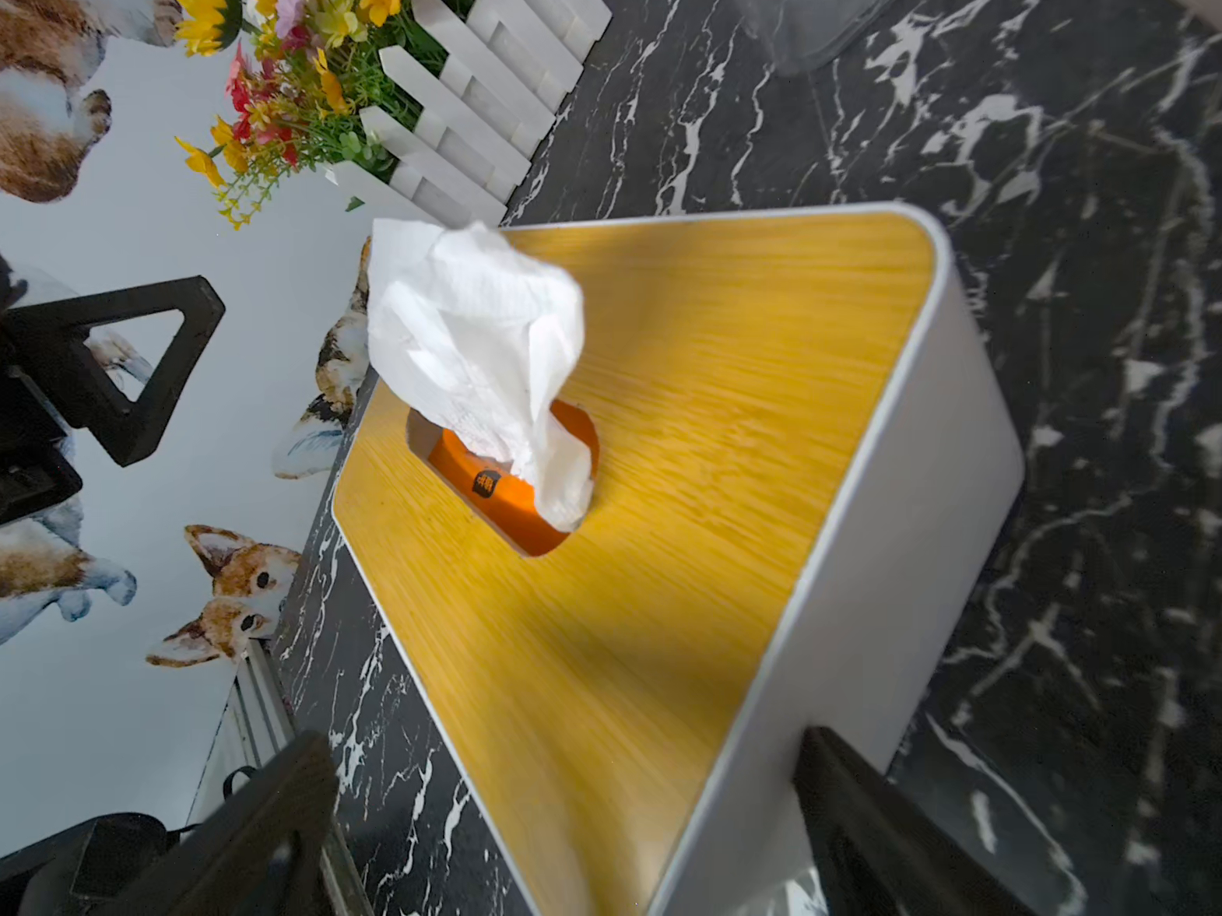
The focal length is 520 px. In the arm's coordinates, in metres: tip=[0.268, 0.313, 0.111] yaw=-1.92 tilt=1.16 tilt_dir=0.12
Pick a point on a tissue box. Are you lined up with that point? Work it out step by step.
Tissue box: pixel (746, 602)
Where the gripper would land if it went straight down: (573, 753)
Error right in the picture ~ 0.036 m
Error up in the picture ~ 0.020 m
Picture right, in the arm's axes = (cos(yaw), sin(yaw)) = (cos(-1.92), sin(-1.92)) = (-0.342, -0.940)
Picture up, in the arm's axes = (-sin(yaw), cos(yaw)) = (0.940, -0.342)
Move = error right * picture right + error up * picture up = 0.036 * (-0.342, -0.940) + 0.020 * (0.940, -0.342) = (0.006, -0.041) m
New position = tip + move = (0.268, 0.313) + (0.006, -0.041) = (0.274, 0.272) m
Distance to move = sqrt(0.006**2 + (-0.041)**2) = 0.041 m
Lined up (within 0.02 m)? 0.041 >= 0.02, so no
